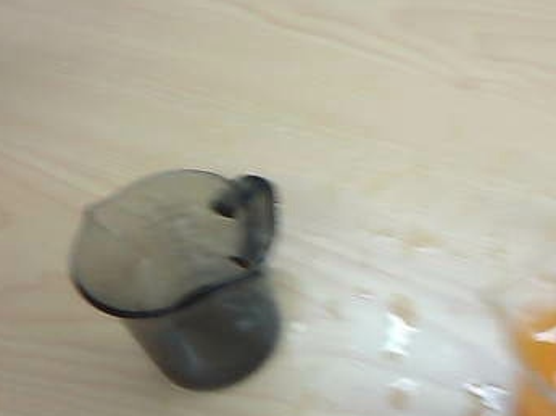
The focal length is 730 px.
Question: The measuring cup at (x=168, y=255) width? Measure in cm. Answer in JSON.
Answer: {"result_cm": 5.9}

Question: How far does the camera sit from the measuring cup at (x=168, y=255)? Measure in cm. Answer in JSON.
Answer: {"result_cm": 24.7}

